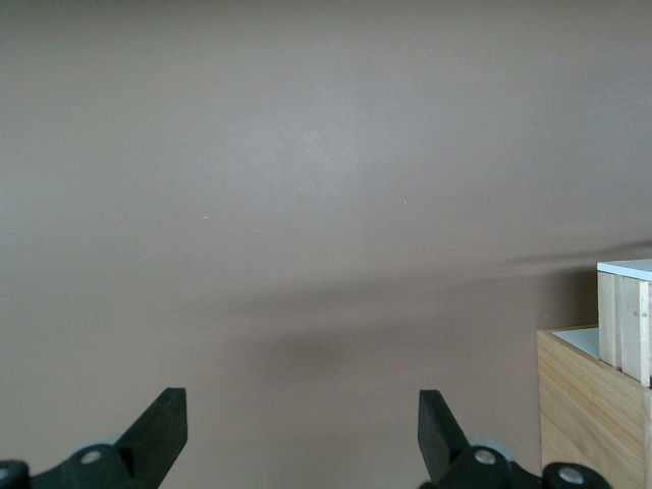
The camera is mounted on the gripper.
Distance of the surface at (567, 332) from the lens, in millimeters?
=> about 554 millimeters
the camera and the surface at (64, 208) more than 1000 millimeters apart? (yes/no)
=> no
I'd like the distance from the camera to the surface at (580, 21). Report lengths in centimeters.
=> about 51.5 centimeters
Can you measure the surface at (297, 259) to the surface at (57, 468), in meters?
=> about 0.444 meters
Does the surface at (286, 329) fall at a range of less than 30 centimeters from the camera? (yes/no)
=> no
